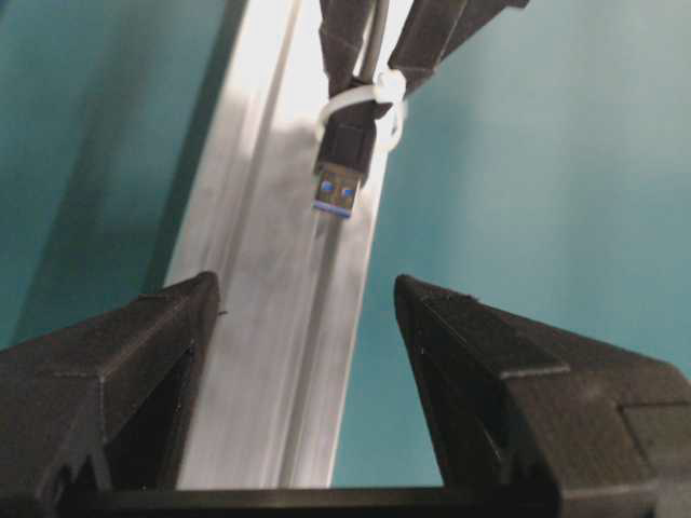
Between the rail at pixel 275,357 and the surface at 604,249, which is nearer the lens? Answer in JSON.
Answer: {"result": "rail at pixel 275,357"}
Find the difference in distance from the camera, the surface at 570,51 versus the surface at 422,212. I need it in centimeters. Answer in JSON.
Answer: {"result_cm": 4.3}
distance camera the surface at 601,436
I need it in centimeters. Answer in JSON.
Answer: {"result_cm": 7.5}
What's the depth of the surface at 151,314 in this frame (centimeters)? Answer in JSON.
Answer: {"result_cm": 11.4}
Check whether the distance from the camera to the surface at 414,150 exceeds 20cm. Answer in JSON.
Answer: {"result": true}
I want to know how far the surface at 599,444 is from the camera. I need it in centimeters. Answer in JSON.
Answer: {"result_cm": 7.4}
